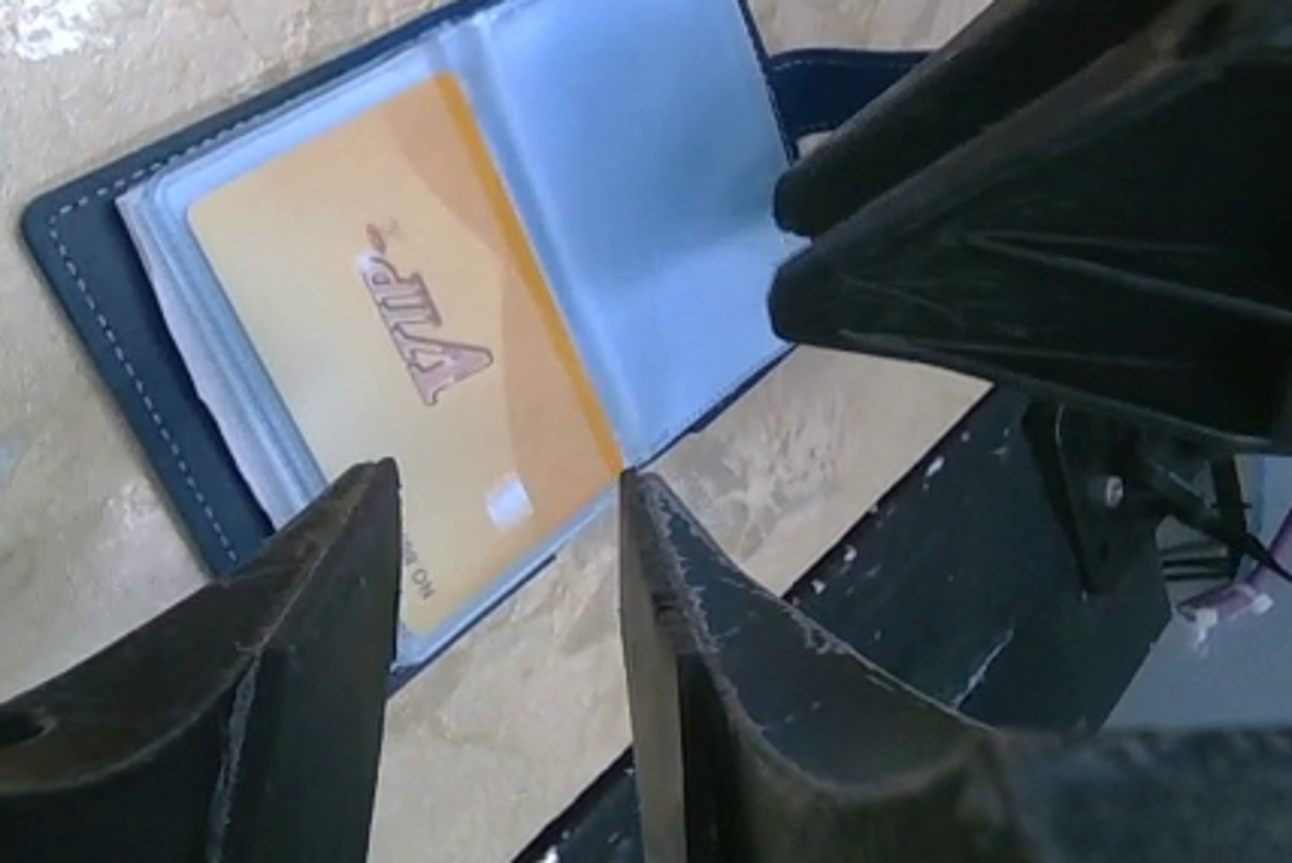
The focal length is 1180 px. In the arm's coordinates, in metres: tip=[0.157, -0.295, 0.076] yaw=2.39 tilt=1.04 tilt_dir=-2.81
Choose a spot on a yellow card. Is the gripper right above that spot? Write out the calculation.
Yellow card: pixel (373, 258)
Going straight down, the gripper lands at: (305, 458)
Error right in the image ≈ 0.011 m
Error up in the image ≈ 0.034 m
Image right, in the arm's axes = (cos(yaw), sin(yaw)) = (cos(2.39), sin(2.39)) = (-0.731, 0.683)
Image up, in the arm's axes = (-sin(yaw), cos(yaw)) = (-0.683, -0.731)
Move = error right × image right + error up × image up = 0.011 × (-0.731, 0.683) + 0.034 × (-0.683, -0.731) = (-0.031, -0.017) m
Target = tip + move = (0.157, -0.295) + (-0.031, -0.017) = (0.126, -0.312) m
Length of the move = √((-0.031)² + (-0.017)²) = 0.035 m
Lined up (within 0.02 m)? 0.035 ≥ 0.02, so no
